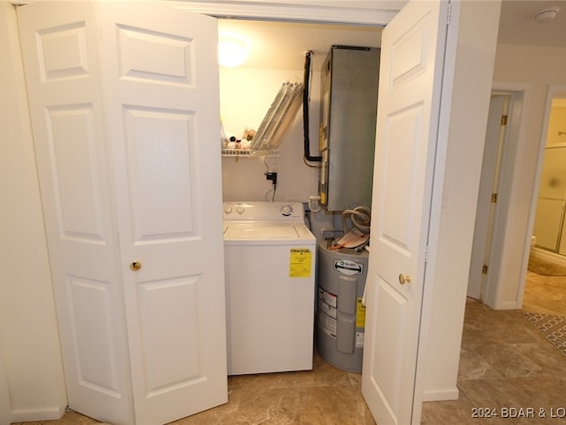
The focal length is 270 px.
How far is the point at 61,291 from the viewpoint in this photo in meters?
1.38

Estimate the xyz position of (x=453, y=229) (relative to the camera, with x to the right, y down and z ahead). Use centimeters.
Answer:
(90, 9, 137)

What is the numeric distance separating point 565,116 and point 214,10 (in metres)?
5.35

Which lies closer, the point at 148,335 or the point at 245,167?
the point at 148,335

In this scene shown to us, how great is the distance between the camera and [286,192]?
7.58ft

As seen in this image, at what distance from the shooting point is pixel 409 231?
106 centimetres

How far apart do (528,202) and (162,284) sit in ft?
9.89

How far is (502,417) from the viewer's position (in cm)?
142

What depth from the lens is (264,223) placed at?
2052 millimetres

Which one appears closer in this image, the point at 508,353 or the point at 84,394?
the point at 84,394

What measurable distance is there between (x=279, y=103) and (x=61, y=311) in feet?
5.52

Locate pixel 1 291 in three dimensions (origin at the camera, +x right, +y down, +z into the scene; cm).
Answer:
(-134, 38, 134)

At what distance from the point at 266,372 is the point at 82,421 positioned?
3.27ft

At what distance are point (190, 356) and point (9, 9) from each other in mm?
1759

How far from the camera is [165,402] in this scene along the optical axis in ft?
4.63

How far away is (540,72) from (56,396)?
402 centimetres

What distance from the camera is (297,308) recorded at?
1.70 m

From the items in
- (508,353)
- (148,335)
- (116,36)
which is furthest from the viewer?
(508,353)

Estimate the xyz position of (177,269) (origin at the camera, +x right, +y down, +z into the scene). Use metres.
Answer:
(-0.50, 0.27, 1.31)

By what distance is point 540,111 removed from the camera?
2.19 meters

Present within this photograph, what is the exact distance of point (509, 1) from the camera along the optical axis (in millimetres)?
1491

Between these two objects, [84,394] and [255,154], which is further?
[255,154]

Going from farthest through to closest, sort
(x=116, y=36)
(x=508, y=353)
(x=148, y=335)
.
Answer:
(x=508, y=353)
(x=148, y=335)
(x=116, y=36)
